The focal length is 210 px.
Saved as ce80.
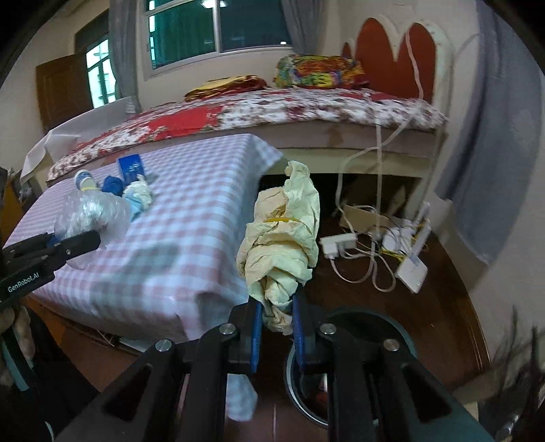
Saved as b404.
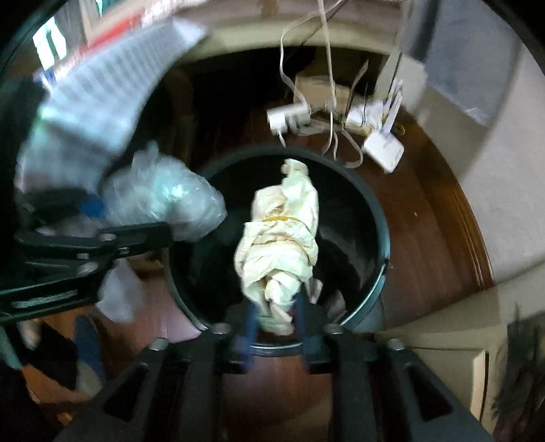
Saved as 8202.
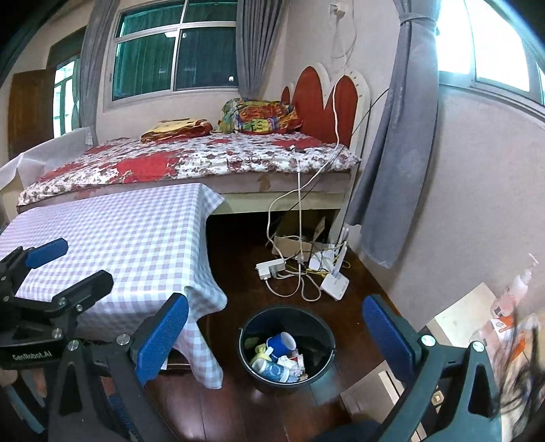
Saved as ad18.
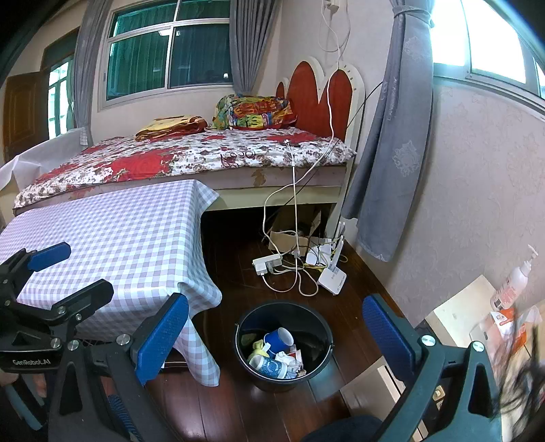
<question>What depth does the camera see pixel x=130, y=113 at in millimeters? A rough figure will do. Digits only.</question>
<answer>1627</answer>
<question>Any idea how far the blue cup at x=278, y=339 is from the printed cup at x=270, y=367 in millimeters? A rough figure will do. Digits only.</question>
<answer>108</answer>
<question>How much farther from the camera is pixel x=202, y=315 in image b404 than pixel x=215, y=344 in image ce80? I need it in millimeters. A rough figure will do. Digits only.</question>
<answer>113</answer>
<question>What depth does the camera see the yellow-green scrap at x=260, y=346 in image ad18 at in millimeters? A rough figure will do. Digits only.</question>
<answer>561</answer>
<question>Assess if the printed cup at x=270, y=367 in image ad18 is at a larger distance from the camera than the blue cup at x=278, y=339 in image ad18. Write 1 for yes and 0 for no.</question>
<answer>0</answer>
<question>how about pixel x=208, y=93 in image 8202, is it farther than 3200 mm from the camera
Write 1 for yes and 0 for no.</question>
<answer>0</answer>
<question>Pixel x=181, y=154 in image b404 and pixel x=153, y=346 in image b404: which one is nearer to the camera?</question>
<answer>pixel x=153, y=346 in image b404</answer>
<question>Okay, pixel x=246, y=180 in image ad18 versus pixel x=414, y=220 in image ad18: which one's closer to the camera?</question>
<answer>pixel x=414, y=220 in image ad18</answer>
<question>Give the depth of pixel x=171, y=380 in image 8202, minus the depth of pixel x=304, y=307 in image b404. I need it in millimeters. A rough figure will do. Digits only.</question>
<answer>415</answer>
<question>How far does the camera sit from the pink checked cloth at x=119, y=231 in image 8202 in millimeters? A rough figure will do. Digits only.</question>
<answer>457</answer>
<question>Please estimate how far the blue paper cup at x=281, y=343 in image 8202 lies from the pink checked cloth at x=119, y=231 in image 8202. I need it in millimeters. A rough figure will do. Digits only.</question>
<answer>567</answer>
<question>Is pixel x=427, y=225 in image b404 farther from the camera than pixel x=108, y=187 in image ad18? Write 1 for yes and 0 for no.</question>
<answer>0</answer>
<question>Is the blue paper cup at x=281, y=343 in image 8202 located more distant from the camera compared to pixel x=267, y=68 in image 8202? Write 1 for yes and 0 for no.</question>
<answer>0</answer>
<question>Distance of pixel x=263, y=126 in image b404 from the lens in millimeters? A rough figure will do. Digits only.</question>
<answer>627</answer>
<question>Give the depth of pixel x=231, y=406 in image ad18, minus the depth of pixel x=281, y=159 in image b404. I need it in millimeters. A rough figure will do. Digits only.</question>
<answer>211</answer>
